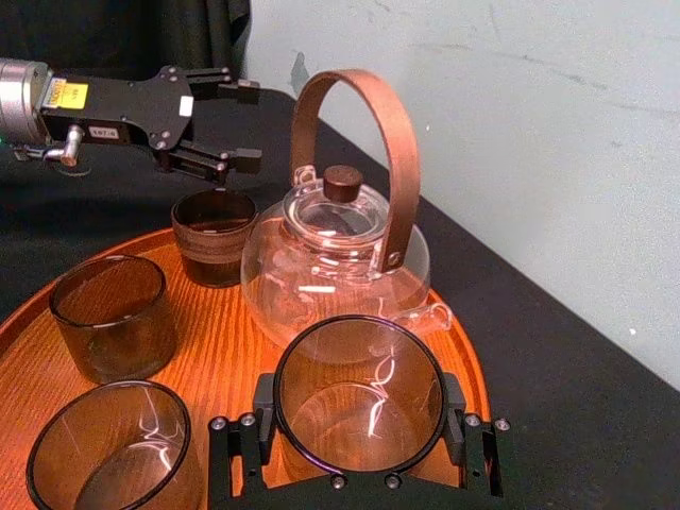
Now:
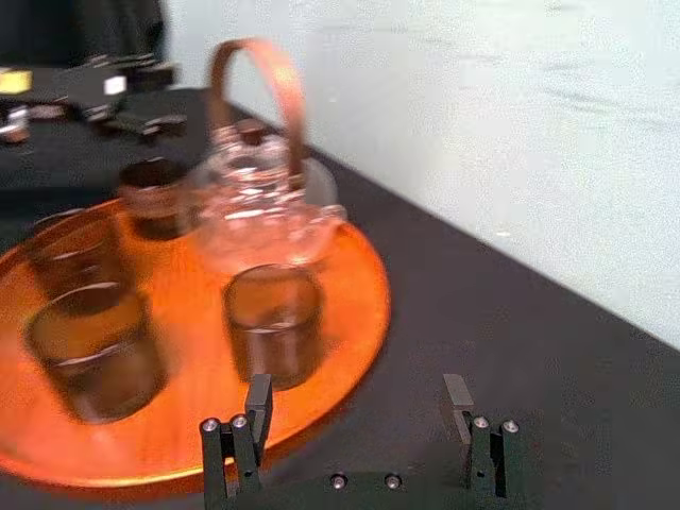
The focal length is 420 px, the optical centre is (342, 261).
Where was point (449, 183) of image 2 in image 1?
[569, 252]
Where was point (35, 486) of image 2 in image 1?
out of view
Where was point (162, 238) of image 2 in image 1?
[220, 284]
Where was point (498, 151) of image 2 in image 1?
[651, 229]
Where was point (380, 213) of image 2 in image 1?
[475, 276]
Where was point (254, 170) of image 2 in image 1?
[337, 234]
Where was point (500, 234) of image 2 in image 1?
[632, 329]
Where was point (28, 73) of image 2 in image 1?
[87, 86]
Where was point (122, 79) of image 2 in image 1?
[192, 99]
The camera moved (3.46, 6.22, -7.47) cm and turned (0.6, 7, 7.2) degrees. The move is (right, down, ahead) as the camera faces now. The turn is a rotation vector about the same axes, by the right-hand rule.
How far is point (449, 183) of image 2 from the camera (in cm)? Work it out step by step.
In image 1: (569, 252)
Lens distortion: small
Corrected for the turn = (569, 252) rotated by (-0.6, -7, -7.2) degrees = (504, 233)
Parallax in x = 504 - 449 = 55 px
Pixels from centre = 504 - 342 = 162 px
Depth = (focal length * move right - pixels from centre * move ahead) / parallax = (420 * 3.46 - 162 * (-7.47)) / 55 = (1453.2 - (-1210.14)) / 55 = 2663.34 / 55 = 48.4 cm
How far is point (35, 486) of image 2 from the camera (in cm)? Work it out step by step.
In image 1: out of view, so can't triangulate
Estimated depth ~ 22.6 cm
